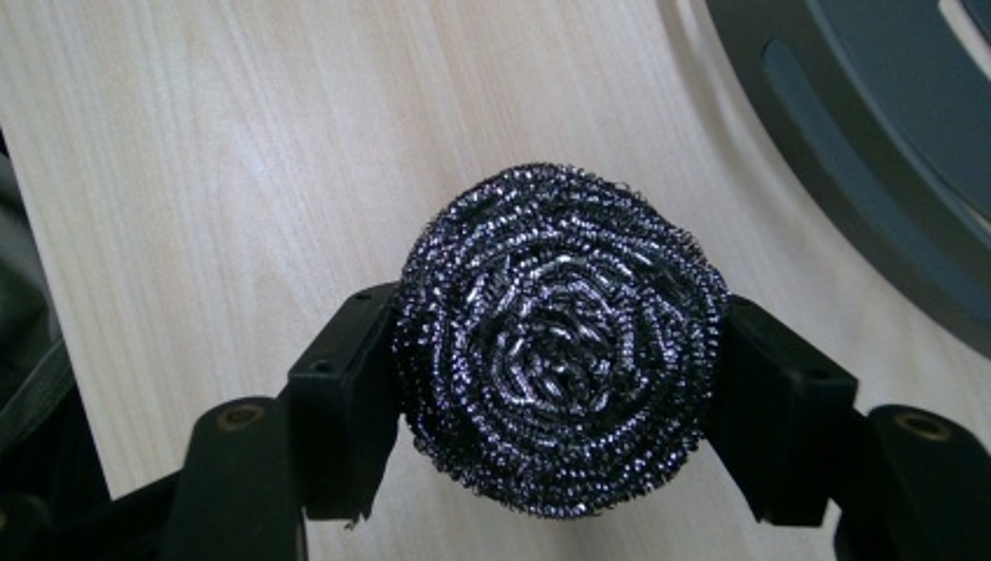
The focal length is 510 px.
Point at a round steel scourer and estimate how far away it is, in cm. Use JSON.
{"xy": [562, 300], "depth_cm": 6.6}
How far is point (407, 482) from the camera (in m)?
0.162
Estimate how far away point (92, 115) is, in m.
0.167
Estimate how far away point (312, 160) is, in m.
0.166
